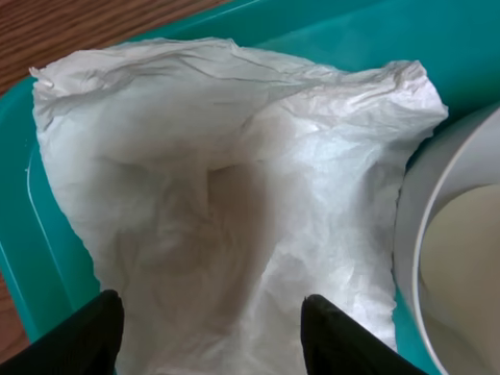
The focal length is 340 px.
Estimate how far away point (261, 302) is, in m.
0.122
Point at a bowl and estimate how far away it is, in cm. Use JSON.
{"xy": [413, 208], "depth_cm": 11.0}
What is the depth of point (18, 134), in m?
0.144
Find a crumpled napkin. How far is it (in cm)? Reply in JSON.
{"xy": [223, 198], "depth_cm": 12.9}
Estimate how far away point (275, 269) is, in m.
0.121
